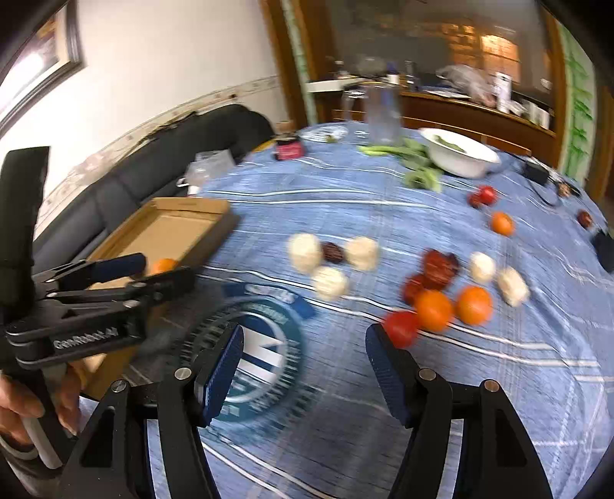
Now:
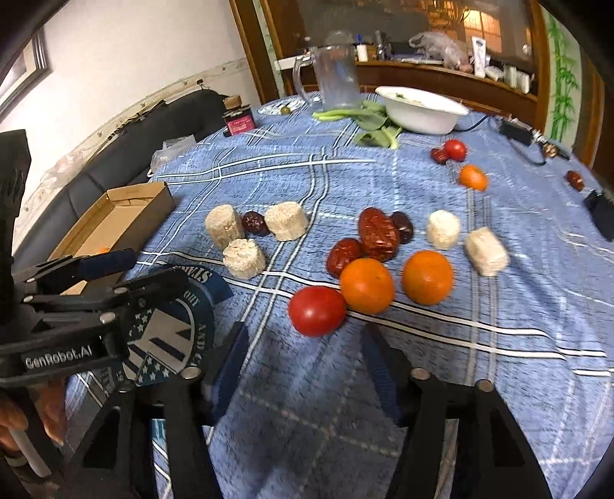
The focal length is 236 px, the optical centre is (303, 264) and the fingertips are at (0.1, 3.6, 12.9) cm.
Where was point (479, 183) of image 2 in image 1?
[508, 229]
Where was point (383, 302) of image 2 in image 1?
[444, 323]
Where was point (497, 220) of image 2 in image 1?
[521, 261]
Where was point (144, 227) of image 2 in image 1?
[208, 243]
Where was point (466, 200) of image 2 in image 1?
[499, 245]
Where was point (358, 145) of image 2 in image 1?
[408, 186]
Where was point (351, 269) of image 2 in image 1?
[424, 299]
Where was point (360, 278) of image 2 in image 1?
[432, 306]
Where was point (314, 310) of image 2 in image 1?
[400, 329]
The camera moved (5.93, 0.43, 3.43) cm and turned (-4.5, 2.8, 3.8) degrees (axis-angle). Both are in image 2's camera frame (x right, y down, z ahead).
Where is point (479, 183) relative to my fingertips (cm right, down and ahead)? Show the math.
Same point in image 1: (508, 229)
Lens distortion: too large to triangulate
Depth by eye ≈ 17.4 cm
Right of the camera ≈ 17.5 cm
Down from the camera ≈ -8.1 cm
Offset = (right, down, depth) - fingertips = (17.5, -8.1, 17.4) - (0.1, 3.6, 12.9) = (17.4, -11.7, 4.5) cm
Would the fingertips close on that exact spot? no
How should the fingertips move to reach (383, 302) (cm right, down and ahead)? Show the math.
Same point in image 1: (444, 323)
Lens distortion: too large to triangulate
Depth by eye ≈ 12.5 cm
Right of the camera ≈ 4.5 cm
Down from the camera ≈ 2.1 cm
Offset = (right, down, depth) - fingertips = (4.5, 2.1, 12.5) - (0.1, 3.6, 12.9) = (4.4, -1.5, -0.4) cm
Would the fingertips close on that exact spot? maybe
